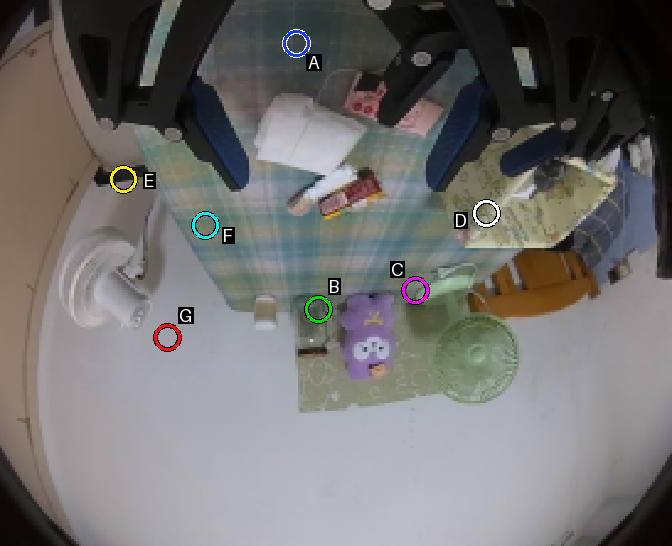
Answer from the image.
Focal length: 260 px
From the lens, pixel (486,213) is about twenty-two centimetres away.
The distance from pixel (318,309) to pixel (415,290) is twenty-six centimetres.
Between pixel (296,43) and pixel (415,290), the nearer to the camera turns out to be pixel (296,43).
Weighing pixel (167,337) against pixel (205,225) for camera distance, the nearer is pixel (205,225).
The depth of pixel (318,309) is sixty centimetres.
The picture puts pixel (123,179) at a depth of eighty-eight centimetres.
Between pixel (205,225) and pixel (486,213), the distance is thirty-six centimetres.
